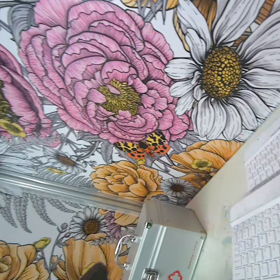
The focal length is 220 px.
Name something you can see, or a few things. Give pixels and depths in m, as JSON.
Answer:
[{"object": "handle", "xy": [118, 247], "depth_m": 0.806}]

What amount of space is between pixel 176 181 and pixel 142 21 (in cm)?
45.8

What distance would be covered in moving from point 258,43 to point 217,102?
137 mm

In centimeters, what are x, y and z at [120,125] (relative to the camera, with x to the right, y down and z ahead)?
(-3.9, -3.3, 56.7)

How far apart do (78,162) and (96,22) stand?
1.428 feet

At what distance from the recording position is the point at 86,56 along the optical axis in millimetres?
454

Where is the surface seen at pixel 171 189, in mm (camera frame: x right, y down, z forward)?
(112, 158, 738)

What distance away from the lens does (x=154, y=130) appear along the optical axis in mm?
551

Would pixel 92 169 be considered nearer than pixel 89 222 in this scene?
Yes

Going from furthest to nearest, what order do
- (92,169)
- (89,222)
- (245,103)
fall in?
(89,222) > (92,169) > (245,103)

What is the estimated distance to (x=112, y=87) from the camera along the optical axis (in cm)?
48.9

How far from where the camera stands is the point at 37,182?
87.1 cm

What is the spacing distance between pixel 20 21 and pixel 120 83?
179 millimetres

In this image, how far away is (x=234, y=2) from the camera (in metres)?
0.303

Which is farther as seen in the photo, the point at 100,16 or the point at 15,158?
the point at 15,158

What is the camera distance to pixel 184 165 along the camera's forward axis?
62.3cm

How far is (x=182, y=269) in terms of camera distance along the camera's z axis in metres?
0.536

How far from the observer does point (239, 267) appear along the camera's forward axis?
30.2 cm
